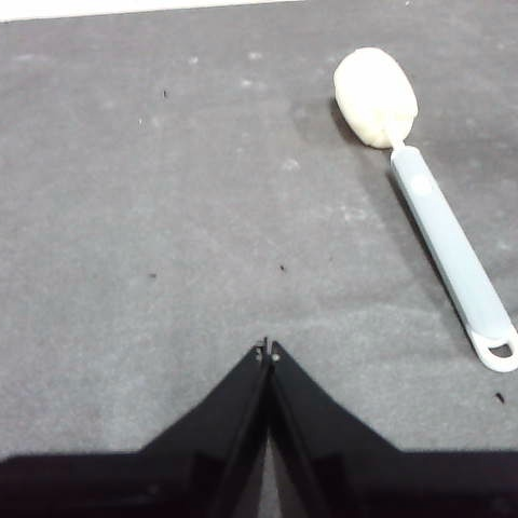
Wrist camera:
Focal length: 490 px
What is the distance between the camera and the brush handle?
A) 13.2 centimetres
B) 22.9 centimetres
B

What width must the gripper clear to close on the brush handle?
2.0 centimetres

